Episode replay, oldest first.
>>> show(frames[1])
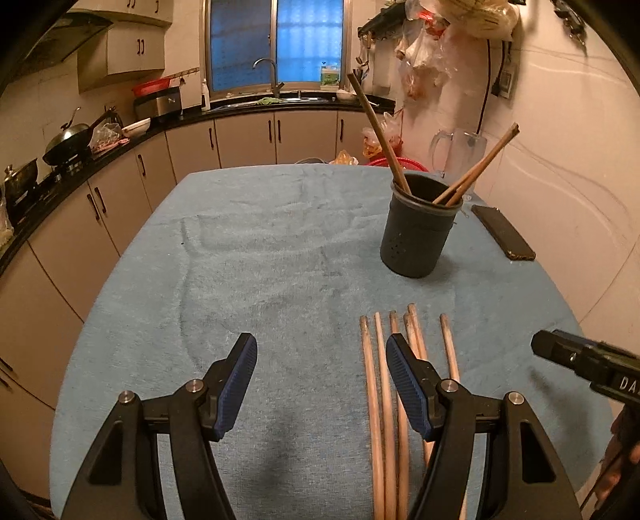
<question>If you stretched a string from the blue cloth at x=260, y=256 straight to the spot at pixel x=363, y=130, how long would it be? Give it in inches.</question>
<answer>~46.1 inches</answer>
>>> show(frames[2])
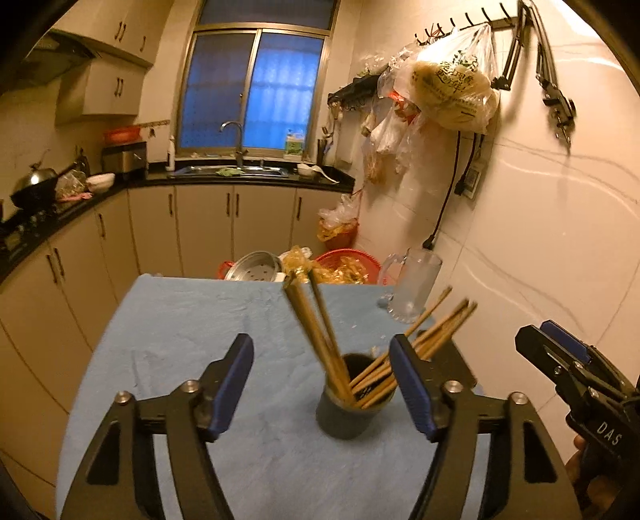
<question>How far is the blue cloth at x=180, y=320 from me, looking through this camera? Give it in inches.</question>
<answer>~15.7 inches</answer>
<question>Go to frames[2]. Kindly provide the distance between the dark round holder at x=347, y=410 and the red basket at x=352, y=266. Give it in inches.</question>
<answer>~31.4 inches</answer>
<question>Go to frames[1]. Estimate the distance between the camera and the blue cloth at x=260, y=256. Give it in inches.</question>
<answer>~11.5 inches</answer>
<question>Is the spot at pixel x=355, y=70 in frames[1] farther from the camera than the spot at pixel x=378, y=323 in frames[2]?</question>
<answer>yep</answer>
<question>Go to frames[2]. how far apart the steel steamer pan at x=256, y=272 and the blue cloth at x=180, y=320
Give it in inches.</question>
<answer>~20.6 inches</answer>
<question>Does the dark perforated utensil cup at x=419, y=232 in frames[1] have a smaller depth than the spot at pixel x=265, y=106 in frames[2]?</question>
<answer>yep</answer>
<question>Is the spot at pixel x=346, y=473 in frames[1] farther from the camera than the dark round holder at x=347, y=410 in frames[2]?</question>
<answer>nope</answer>
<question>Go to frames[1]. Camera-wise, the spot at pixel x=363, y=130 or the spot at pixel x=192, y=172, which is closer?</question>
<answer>the spot at pixel x=363, y=130</answer>
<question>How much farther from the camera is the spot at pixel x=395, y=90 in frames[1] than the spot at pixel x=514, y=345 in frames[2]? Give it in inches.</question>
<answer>27.5 inches</answer>
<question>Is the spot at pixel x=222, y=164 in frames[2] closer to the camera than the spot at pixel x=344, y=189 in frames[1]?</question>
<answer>nope</answer>
